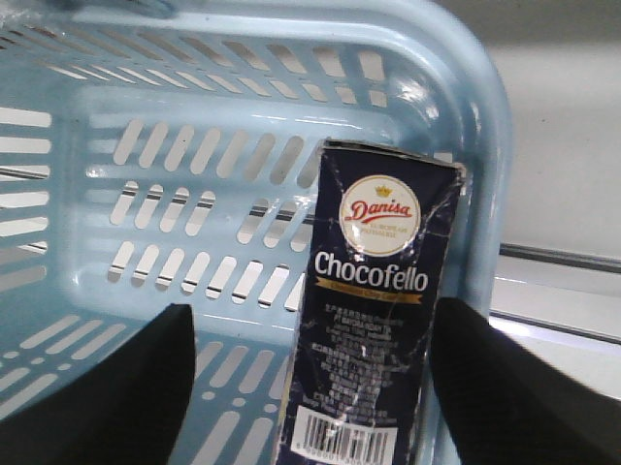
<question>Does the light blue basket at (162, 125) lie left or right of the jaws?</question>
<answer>left</answer>
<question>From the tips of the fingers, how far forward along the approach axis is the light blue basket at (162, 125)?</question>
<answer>21.1 cm</answer>
